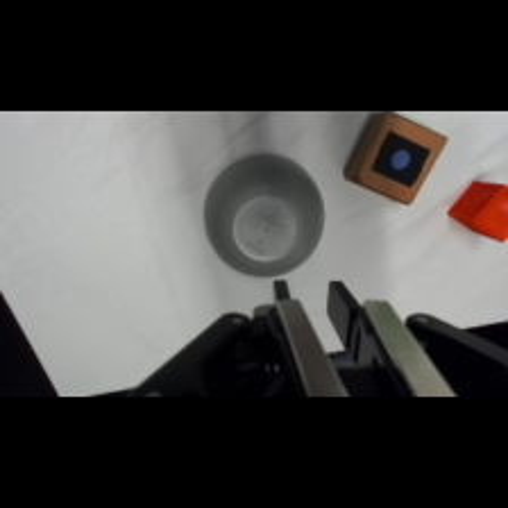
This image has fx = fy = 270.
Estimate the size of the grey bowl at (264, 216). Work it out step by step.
Actual span ≈ 16.5 cm
Edge pixels: (264, 155), (264, 275)
Span in pixels = 275 − 155 = 120 px
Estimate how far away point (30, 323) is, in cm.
45.7
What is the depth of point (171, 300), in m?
0.45
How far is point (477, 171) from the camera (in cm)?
39.0
